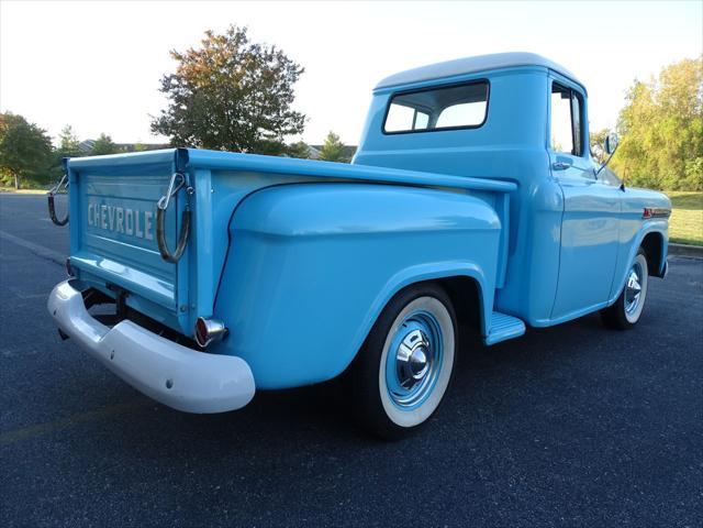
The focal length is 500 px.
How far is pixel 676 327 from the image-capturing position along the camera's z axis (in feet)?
15.4

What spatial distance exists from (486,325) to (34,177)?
54.5 meters

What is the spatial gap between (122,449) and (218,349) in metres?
0.86

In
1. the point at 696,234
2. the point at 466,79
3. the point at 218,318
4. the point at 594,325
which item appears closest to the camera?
the point at 218,318

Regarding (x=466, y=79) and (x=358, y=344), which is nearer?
(x=358, y=344)

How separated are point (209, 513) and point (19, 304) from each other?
12.7 feet

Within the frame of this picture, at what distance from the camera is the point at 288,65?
96.6 ft

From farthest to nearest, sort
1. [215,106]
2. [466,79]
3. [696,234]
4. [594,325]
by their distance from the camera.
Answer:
[215,106], [696,234], [594,325], [466,79]

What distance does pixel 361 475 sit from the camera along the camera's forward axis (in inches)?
85.3

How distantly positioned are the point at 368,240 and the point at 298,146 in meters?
29.7

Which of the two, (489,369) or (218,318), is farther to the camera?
(489,369)

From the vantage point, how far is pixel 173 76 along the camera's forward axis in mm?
28375

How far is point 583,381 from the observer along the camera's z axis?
11.0 ft

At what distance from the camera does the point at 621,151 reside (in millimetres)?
30031

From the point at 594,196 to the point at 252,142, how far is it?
89.7ft

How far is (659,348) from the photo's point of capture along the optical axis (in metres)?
4.09

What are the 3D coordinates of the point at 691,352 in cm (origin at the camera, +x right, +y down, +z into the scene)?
(269, 70, 398)

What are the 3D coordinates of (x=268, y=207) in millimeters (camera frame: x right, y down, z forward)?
(-302, -206, 1827)

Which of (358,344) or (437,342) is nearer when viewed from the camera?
(358,344)

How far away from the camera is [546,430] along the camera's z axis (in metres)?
2.63

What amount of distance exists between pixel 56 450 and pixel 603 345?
3.88m

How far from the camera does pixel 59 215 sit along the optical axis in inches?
556

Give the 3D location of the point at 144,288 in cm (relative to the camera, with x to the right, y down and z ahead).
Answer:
(-88, 11, 214)
